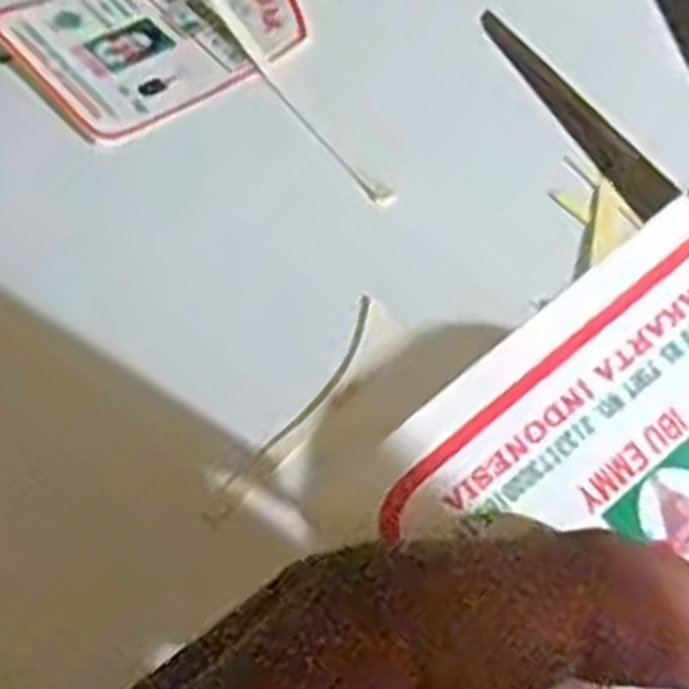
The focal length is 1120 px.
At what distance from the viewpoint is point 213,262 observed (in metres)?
0.329

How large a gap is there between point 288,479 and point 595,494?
117 millimetres

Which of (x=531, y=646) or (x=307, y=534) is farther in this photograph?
(x=307, y=534)

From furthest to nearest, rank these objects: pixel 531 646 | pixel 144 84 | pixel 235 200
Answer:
pixel 235 200 > pixel 144 84 > pixel 531 646

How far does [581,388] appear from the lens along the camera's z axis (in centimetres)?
11.9

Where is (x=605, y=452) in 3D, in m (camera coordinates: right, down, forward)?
(0.028, 0.012, 0.118)

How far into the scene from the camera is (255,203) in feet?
1.100

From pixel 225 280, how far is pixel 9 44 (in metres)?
0.080

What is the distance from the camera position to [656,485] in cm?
11.9

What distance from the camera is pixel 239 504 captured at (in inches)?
8.83

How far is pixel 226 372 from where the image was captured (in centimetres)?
32.4

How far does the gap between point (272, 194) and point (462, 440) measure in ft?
0.746

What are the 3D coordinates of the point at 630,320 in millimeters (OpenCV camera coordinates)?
(31, -3, 121)

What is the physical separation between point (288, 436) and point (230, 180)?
12.1cm

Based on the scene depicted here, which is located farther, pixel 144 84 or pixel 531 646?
pixel 144 84

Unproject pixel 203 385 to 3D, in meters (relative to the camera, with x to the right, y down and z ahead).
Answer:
(-0.039, 0.012, 0.321)

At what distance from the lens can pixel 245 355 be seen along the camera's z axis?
0.327m

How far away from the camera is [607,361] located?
12.0cm

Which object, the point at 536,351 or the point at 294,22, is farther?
the point at 294,22

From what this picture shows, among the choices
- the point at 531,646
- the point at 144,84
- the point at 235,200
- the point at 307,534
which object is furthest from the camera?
the point at 235,200

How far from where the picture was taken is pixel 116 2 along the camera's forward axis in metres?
0.314

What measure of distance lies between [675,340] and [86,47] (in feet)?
0.719

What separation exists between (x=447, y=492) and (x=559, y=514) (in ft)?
0.041
